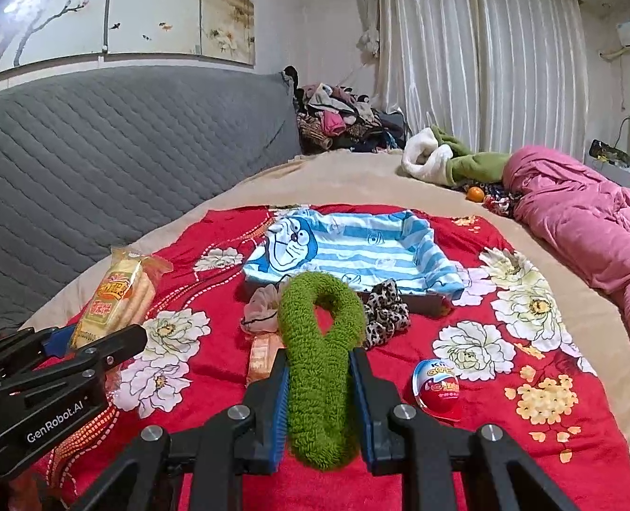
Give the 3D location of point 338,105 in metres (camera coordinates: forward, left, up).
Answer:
(1.953, -0.167, 1.129)

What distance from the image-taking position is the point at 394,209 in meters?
0.664

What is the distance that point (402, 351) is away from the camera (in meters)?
0.323

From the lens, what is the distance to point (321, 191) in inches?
38.14

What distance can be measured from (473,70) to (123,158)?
107.62 inches

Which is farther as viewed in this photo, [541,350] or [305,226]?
[305,226]

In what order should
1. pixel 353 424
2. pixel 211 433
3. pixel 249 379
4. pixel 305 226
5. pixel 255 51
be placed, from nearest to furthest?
1. pixel 211 433
2. pixel 353 424
3. pixel 249 379
4. pixel 305 226
5. pixel 255 51

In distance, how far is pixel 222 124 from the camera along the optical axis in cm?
114.2

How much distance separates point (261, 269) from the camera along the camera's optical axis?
19.24 inches

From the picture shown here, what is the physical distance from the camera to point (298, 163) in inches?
55.55

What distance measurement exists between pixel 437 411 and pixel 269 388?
0.228 metres

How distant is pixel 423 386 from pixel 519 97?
9.696ft

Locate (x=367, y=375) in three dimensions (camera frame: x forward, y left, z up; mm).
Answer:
(91, -18, -40)

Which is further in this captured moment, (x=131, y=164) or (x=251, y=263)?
(x=131, y=164)

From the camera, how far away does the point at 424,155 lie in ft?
3.907

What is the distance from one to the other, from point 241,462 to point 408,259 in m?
0.513

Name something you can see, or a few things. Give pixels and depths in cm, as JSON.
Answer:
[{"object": "fuzzy green hair scrunchie", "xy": [319, 354], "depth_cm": 10.5}, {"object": "green-and-white plush", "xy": [448, 160], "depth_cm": 100.7}, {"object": "blue striped cartoon tray", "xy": [425, 254], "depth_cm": 48.6}, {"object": "grey quilted headboard", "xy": [90, 151], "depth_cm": 59.0}, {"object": "small orange snack packet", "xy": [262, 354], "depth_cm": 30.5}, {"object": "leopard-print scrunchie", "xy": [385, 314], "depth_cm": 33.6}]

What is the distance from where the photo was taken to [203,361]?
1.071ft
